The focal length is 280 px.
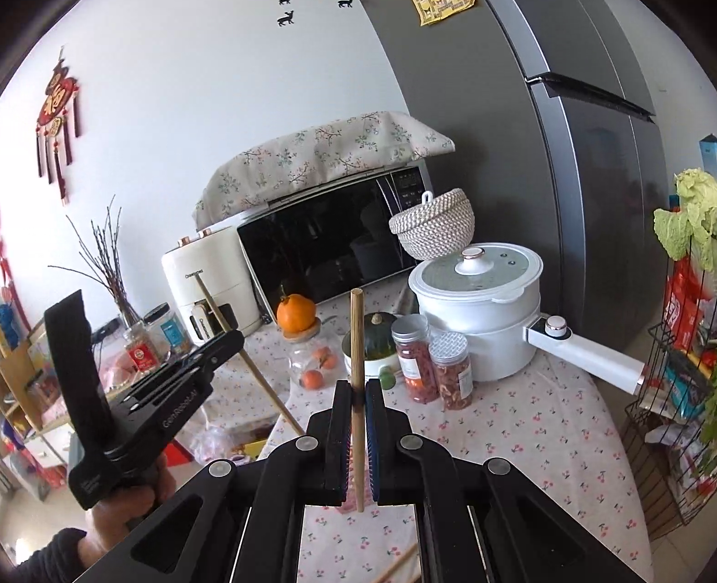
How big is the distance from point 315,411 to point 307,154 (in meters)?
0.515

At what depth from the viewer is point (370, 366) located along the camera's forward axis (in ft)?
1.565

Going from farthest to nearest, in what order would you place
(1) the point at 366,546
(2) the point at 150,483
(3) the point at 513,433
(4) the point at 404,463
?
(3) the point at 513,433 > (1) the point at 366,546 > (2) the point at 150,483 > (4) the point at 404,463

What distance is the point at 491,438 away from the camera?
332mm

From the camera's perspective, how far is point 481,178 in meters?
0.661

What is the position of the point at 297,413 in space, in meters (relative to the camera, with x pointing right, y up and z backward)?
(-0.119, -0.235, -0.505)

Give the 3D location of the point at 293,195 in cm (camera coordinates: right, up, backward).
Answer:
(-14.0, 21.2, -58.2)

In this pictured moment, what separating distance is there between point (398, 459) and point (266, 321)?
0.724 metres

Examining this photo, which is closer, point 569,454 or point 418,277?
point 569,454

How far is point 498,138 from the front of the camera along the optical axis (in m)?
0.532

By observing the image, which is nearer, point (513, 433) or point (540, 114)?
point (513, 433)

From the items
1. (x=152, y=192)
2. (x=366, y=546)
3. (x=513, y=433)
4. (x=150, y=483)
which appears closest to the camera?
(x=150, y=483)

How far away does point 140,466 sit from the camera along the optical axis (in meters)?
0.089

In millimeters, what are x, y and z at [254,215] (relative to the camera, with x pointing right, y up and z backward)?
(-226, 168, -572)

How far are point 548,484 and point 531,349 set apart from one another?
0.234 meters

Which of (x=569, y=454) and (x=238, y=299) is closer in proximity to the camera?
(x=569, y=454)

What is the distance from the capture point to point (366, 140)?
55.4cm

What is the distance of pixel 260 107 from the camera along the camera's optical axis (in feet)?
2.474

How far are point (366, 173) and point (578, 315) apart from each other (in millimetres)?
574

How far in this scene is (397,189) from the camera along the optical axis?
0.616 meters

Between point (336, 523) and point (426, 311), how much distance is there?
13.61 inches

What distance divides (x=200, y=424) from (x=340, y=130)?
2.906 ft

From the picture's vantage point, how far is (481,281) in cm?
39.9
